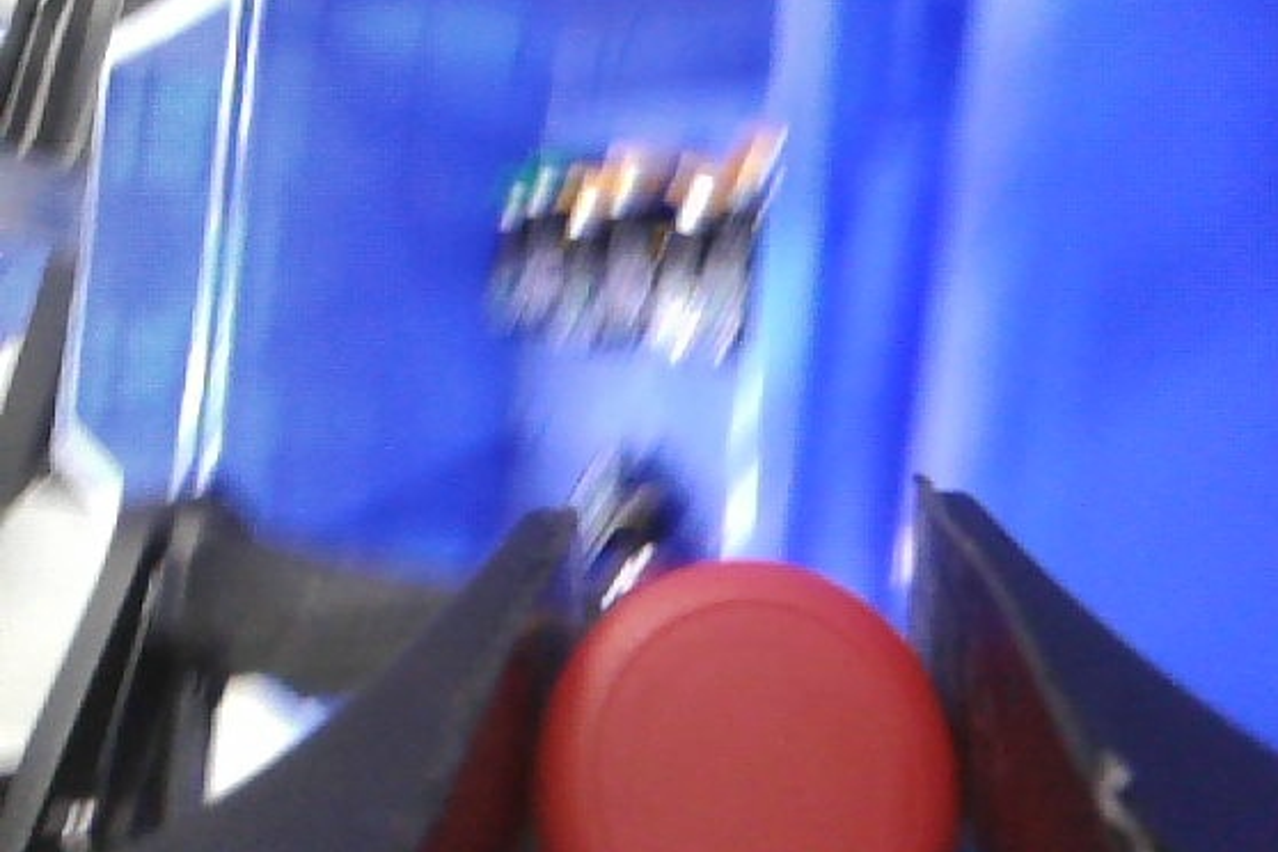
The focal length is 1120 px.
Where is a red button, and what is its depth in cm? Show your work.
Location: (740, 711)
Endpoints: (550, 707), (940, 707)
Span in pixels = 940 - 550 = 390 px
True span ≈ 3.3 cm
Distance = focal length * true span / span in pixels = 1120 * 3.3 / 390 = 9.5 cm
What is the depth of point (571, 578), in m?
0.103
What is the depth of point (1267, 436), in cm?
22.1
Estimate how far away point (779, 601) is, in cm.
9.4
